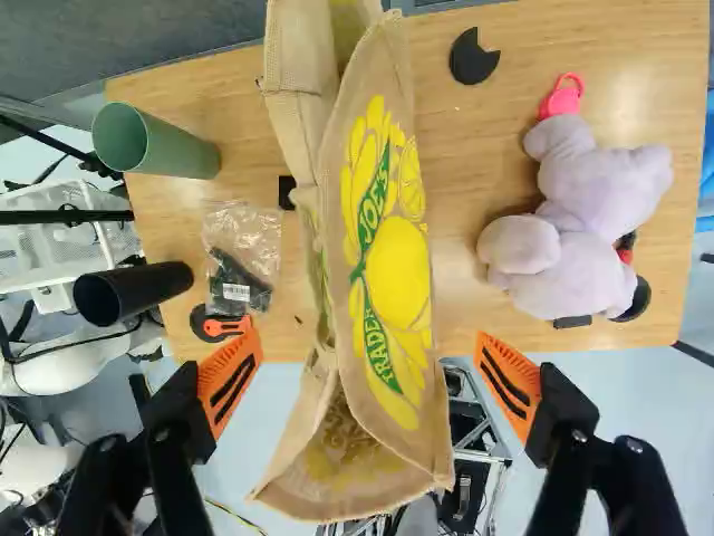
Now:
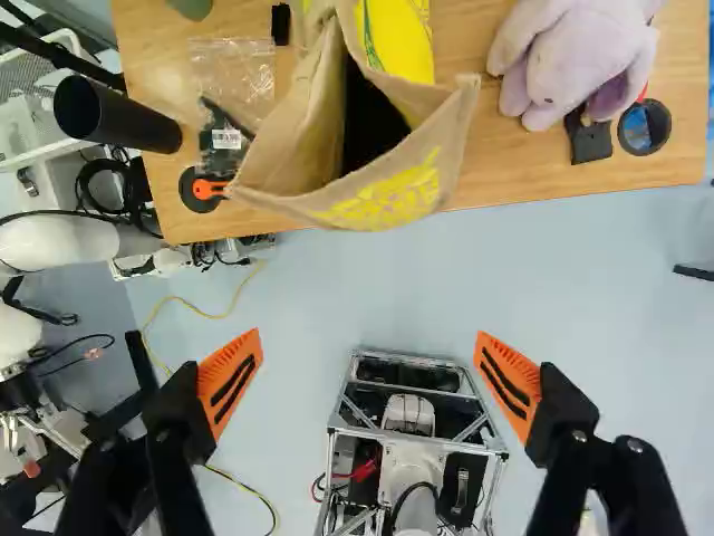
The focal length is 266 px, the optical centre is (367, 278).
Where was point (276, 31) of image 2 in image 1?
[282, 201]
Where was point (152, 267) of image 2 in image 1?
[160, 356]
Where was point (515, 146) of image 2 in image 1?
[501, 308]
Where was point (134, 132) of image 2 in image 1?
[149, 299]
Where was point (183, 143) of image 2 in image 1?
[194, 284]
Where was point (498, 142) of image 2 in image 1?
[486, 304]
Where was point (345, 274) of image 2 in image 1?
hidden
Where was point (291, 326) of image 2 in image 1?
[291, 377]
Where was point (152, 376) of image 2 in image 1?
hidden
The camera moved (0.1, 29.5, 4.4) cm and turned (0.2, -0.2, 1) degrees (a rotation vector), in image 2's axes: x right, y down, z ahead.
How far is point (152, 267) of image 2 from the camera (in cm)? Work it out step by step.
In image 1: (160, 356)
Lens distortion: small
With the camera's turn undone = (160, 356) rotated by (-0.2, 0.2, -1) degrees = (163, 360)
Disparity in y = 360 - 267 = 93 px
Pixels from centre = 360 - 278 = 82 px
Depth = (focal length * move down - pixels from centre * move ahead) / disparity = (266 * 29.5 - 82 * 4.4) / 93 = (7847 - 360.8) / 93 = 7486.2 / 93 = 80.5 cm
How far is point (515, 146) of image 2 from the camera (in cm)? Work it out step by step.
In image 1: (501, 308)
Lens distortion: small
With the camera's turn undone = (501, 308) rotated by (-0.2, 0.2, -1) degrees = (503, 307)
Disparity in y = 307 - 146 = 161 px
Pixels from centre = 307 - 278 = 29 px
Depth = (focal length * move down - pixels from centre * move ahead) / disparity = (266 * 29.5 - 29 * 4.4) / 161 = (7847 - 127.6) / 161 = 7719.4 / 161 = 47.9 cm
